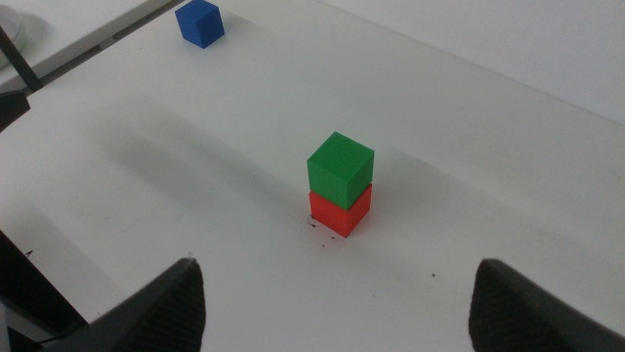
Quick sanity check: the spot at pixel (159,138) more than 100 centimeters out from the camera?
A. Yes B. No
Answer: B. No
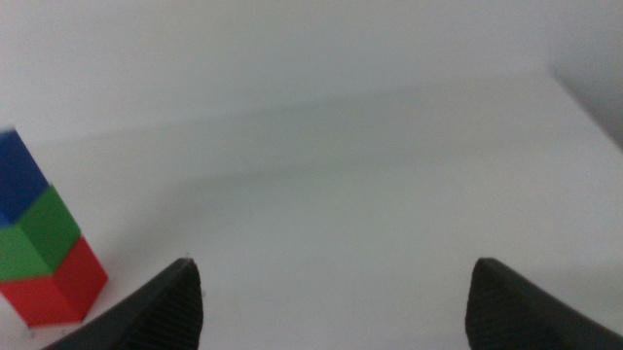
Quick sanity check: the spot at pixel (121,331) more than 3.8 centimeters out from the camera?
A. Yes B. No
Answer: A. Yes
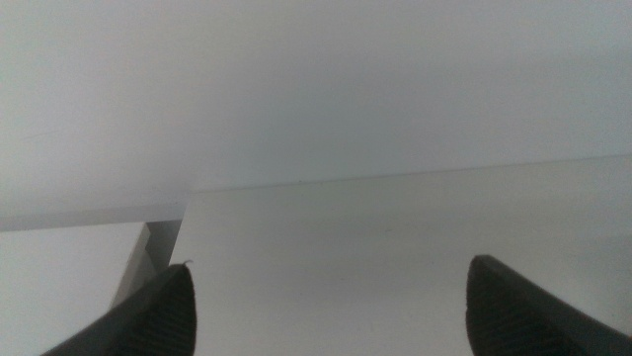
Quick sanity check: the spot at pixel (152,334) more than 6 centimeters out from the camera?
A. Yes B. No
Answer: A. Yes
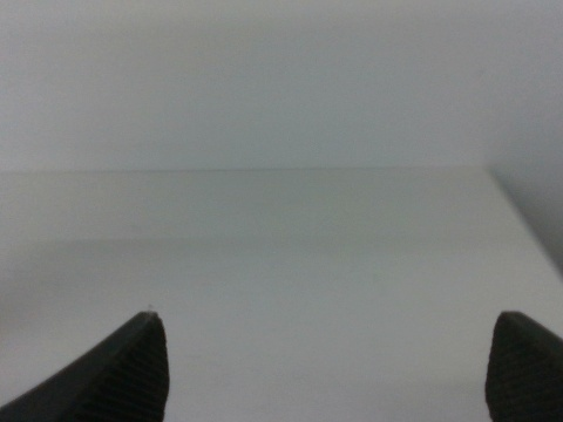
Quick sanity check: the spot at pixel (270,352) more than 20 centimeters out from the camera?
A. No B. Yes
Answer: B. Yes
